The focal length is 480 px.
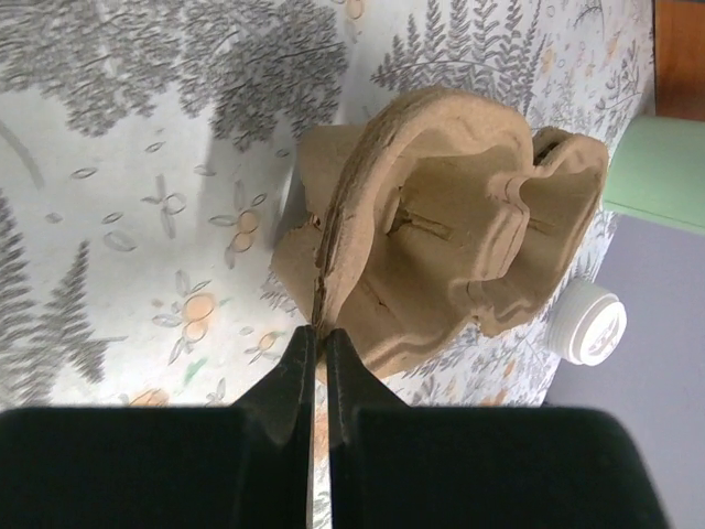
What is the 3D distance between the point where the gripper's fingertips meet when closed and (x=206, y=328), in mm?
57

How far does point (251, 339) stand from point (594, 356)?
0.47 m

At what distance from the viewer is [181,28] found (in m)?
0.13

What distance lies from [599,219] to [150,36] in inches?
20.72

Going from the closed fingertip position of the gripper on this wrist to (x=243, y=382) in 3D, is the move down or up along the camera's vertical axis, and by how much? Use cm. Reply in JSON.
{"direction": "down", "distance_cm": 3.2}

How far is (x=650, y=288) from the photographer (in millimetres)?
654

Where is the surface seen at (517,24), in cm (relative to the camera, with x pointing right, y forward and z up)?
(9.1, 26.7, 13.3)

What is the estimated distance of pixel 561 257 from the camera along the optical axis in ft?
0.93

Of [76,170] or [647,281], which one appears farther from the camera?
[647,281]

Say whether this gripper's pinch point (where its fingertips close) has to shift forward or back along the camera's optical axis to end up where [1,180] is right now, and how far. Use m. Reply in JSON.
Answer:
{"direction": "back", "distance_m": 0.035}

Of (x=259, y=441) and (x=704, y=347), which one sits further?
(x=704, y=347)

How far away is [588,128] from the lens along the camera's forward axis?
40.9cm

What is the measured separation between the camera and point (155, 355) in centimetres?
16.6

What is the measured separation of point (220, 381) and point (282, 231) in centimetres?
6.8

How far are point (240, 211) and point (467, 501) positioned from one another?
15.4 cm

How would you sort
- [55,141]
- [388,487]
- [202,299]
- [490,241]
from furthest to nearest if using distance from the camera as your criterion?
[490,241]
[202,299]
[55,141]
[388,487]

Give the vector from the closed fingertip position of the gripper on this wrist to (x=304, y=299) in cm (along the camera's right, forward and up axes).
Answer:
(-0.8, 1.8, 0.8)

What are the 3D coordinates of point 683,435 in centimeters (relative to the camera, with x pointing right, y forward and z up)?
(43.5, 63.4, -22.6)

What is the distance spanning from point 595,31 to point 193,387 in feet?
1.18

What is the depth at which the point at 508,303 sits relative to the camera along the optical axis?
0.874 ft

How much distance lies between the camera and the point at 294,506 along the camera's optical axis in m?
0.06

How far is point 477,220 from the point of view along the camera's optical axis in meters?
0.20

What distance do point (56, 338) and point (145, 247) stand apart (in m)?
0.04

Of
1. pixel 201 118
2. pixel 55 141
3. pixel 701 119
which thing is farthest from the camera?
pixel 701 119

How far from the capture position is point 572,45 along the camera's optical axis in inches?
12.92

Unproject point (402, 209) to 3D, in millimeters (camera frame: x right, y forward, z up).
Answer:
(22, 210, 24)

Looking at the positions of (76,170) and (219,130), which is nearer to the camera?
(76,170)
